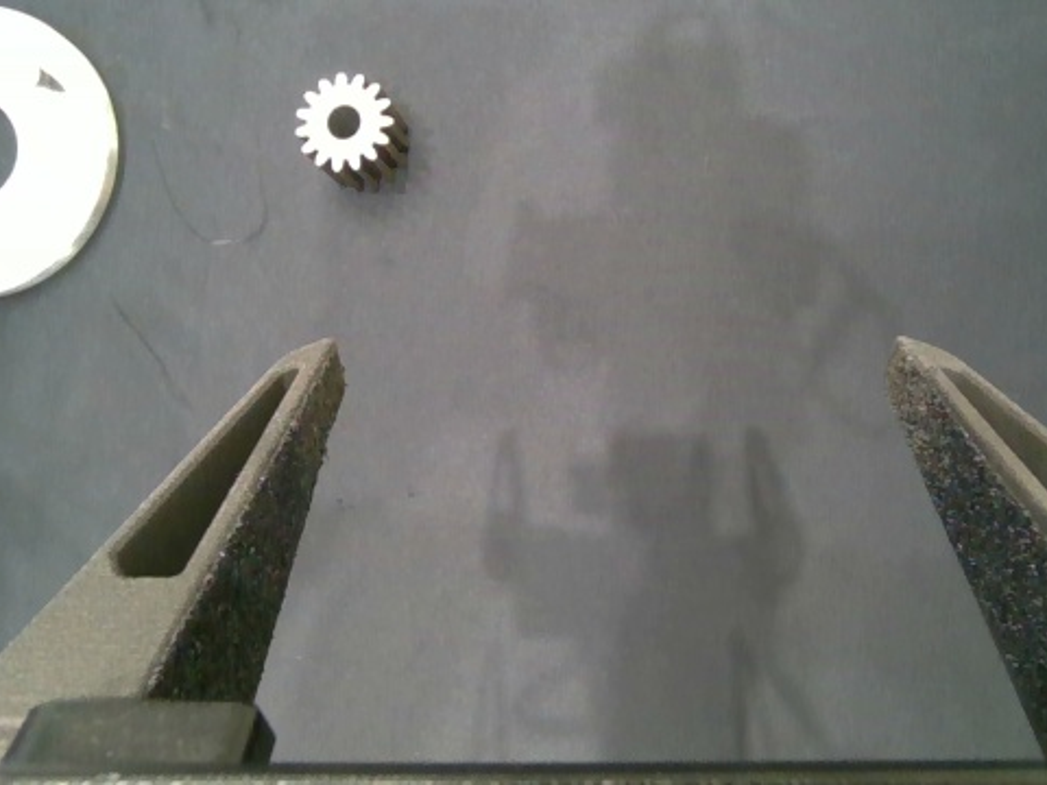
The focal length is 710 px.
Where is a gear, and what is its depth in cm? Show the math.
Position in the image: (352, 129)
Endpoints: (322, 166), (383, 95)
Size in pixels = sqrt((383 - 322)^2 + (166 - 95)^2) = 94 px
Real size: about 3.9 cm
Depth = focal length * real size / size in pixels = 710 * 3.9 / 94 = 29.5 cm
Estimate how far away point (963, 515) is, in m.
0.101
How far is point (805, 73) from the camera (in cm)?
30.0
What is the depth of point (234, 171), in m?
0.324
